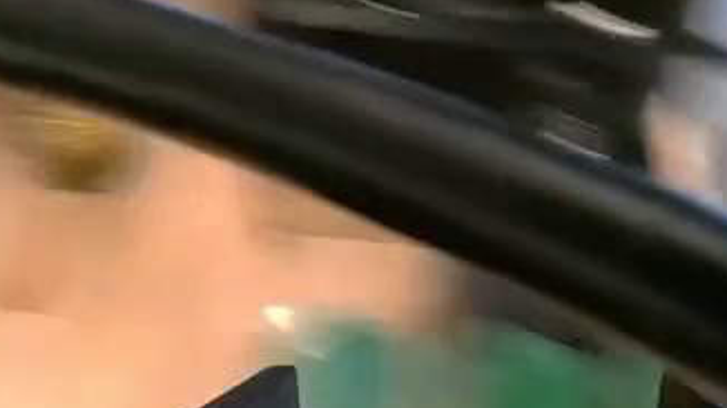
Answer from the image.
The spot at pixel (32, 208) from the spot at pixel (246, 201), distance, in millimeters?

It's about 114 millimeters.

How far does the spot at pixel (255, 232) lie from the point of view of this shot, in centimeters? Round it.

Close to 40 centimeters.

